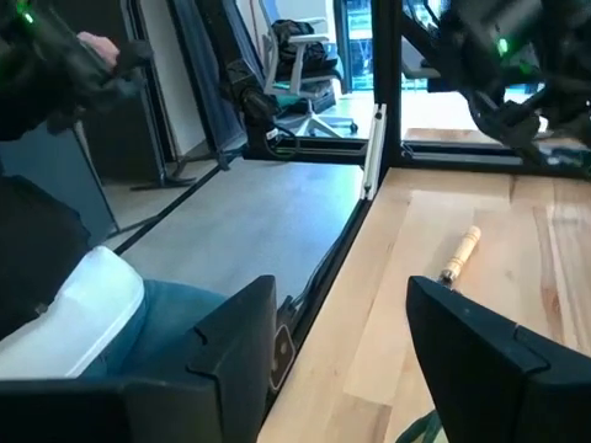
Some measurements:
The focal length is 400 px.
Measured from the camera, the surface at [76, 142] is 2.04 m away.
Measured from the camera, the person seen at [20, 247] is 0.48 m away.
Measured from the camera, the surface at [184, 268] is 1.96 m away.
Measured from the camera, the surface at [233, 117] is 3.15 m away.
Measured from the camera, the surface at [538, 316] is 0.37 m away.
